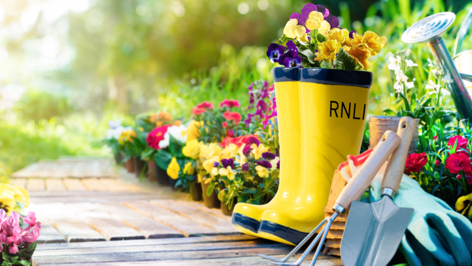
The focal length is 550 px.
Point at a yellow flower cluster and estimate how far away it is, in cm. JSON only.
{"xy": [350, 46], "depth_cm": 85.8}
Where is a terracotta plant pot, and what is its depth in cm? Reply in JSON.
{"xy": [386, 125], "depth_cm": 94.9}
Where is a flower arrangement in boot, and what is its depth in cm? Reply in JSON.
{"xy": [323, 43], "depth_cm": 85.1}
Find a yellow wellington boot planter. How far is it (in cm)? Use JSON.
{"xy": [315, 152], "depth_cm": 91.7}
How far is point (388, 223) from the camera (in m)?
0.769
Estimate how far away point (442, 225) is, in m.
0.805
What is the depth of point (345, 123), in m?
0.902
